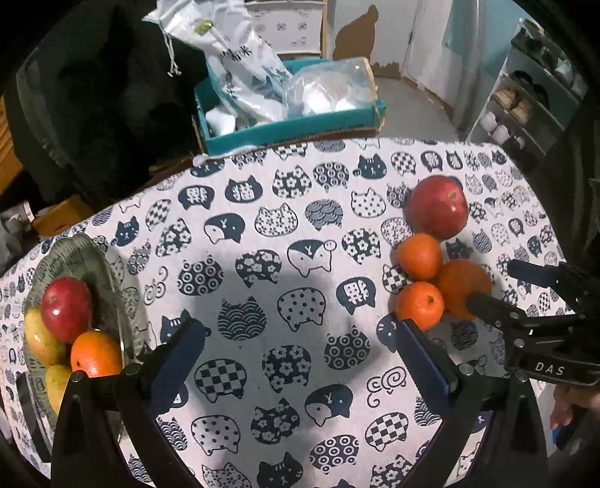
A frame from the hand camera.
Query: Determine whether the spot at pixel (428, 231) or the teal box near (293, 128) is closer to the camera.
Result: The spot at pixel (428, 231) is closer to the camera.
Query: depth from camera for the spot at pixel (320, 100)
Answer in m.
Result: The spot at pixel (320, 100) sits about 0.358 m away.
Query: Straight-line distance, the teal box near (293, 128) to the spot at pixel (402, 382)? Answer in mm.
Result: Estimated: 376 mm.
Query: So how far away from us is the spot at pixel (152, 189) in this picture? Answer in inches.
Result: Somewhere near 8.9 in.
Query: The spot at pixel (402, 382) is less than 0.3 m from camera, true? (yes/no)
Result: yes
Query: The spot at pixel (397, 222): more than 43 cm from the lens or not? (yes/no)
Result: no
